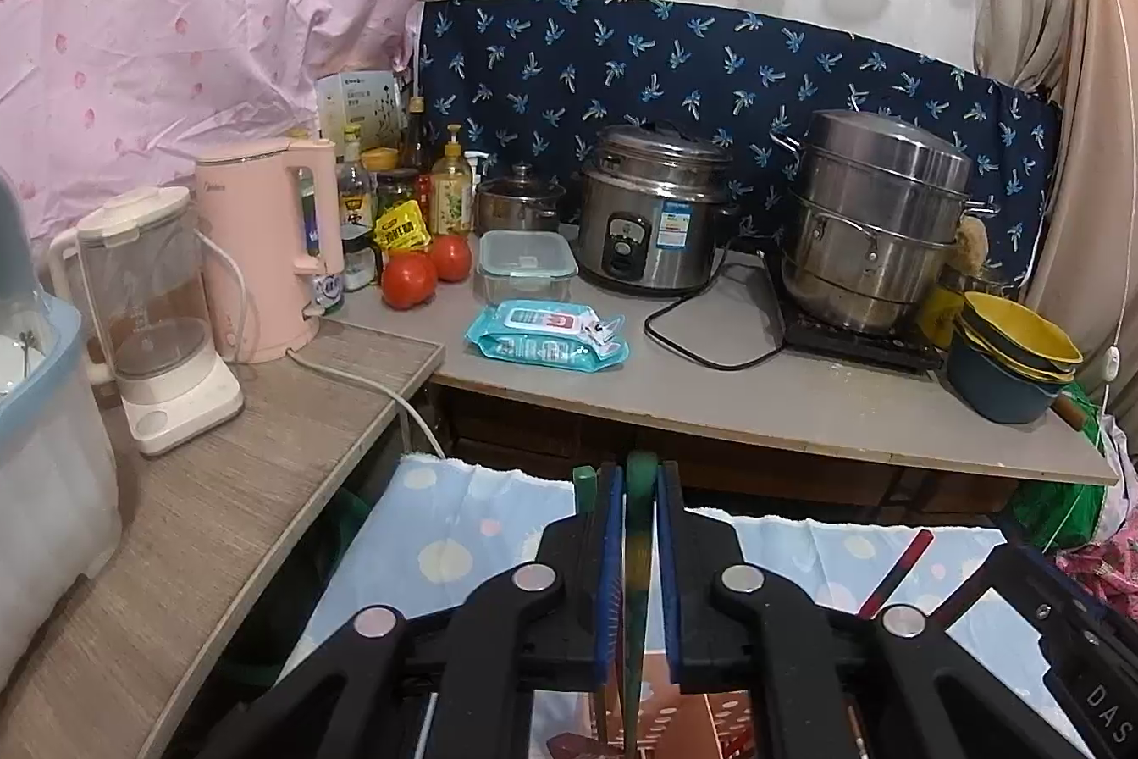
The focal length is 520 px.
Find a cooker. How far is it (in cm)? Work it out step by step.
Pixel: (651, 232)
Endpoints: (636, 293), (661, 132)
Apparent size = √((661 − 636)² + (293 − 132)²) = 163 px
Real size ≈ 26.5 cm
Distance from the camera = focal length × real size ÷ apparent size = 520 × 26.5 ÷ 163 = 84.5 cm
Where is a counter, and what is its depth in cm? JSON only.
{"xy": [808, 401], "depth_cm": 66.4}
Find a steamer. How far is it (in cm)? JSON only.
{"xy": [880, 232], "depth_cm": 68.2}
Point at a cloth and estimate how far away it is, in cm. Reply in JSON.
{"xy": [435, 537], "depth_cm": 39.8}
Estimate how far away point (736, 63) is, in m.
0.918
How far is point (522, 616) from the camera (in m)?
0.069
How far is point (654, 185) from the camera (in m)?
0.786
